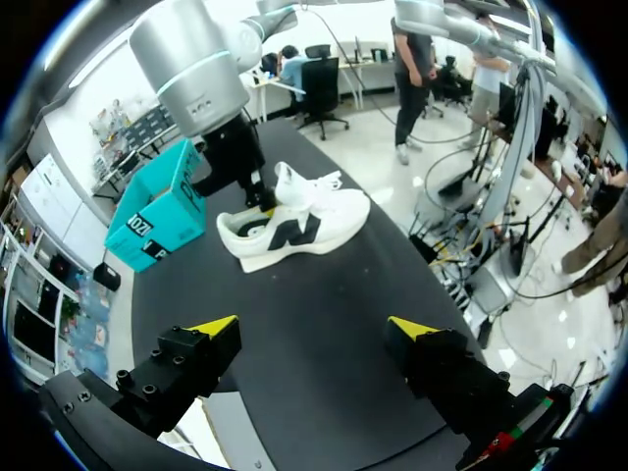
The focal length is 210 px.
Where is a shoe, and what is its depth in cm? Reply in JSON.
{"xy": [317, 218], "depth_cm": 36.4}
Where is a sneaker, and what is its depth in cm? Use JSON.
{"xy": [413, 142], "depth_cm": 185.8}
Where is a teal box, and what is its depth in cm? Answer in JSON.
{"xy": [160, 215], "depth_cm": 38.5}
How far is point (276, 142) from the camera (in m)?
0.718
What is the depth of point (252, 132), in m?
0.226
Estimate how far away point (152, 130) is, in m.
1.784
